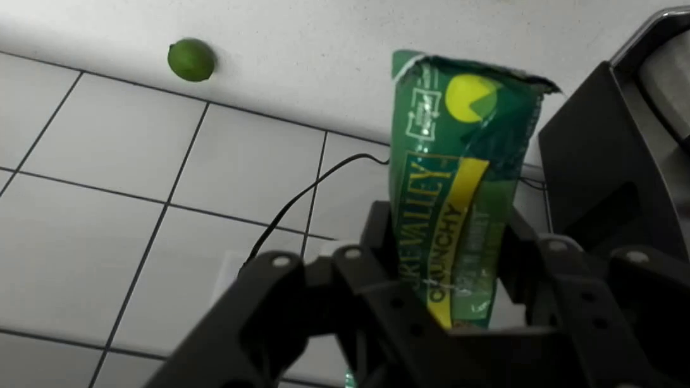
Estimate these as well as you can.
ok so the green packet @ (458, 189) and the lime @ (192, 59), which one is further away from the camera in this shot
the lime
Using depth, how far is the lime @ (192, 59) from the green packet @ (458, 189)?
approx. 23.7 inches
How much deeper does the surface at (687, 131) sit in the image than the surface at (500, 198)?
approx. 14.9 inches
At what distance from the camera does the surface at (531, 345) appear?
approx. 3.6 inches
